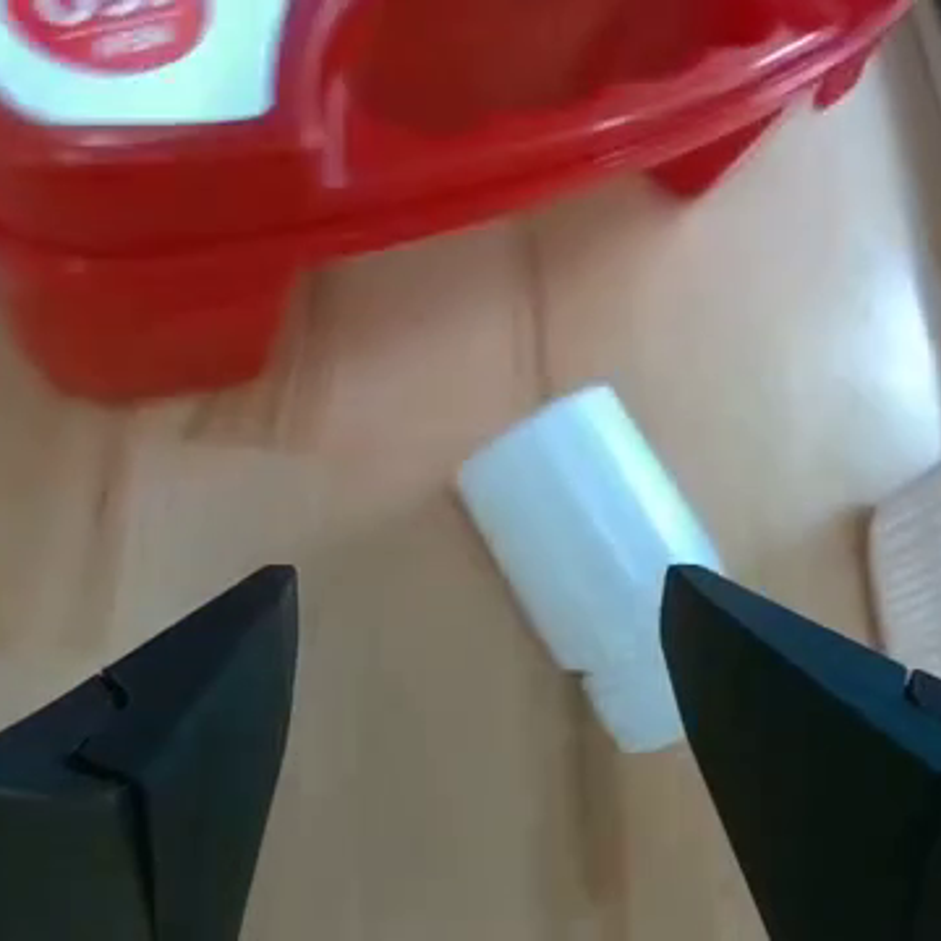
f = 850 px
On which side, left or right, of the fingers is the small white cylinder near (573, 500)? right
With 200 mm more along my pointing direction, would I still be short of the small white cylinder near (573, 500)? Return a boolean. false
